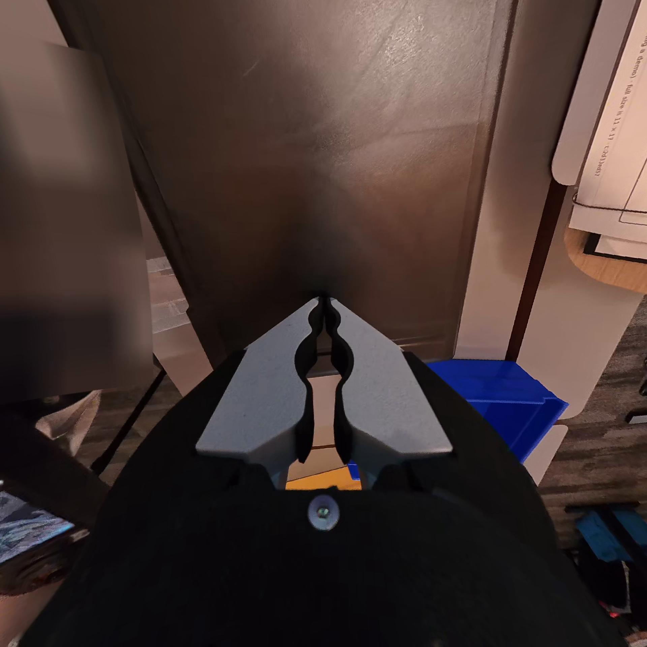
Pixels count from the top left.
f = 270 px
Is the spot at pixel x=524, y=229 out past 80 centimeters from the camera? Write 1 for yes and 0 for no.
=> 0
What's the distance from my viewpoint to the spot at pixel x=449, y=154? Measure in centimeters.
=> Around 11.7 centimeters
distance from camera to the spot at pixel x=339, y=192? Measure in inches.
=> Around 4.9 inches
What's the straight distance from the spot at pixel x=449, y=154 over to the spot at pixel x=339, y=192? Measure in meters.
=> Around 0.050 meters
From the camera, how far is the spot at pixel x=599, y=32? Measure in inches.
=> Around 9.6 inches
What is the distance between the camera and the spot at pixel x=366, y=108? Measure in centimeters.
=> Around 10.8 centimeters
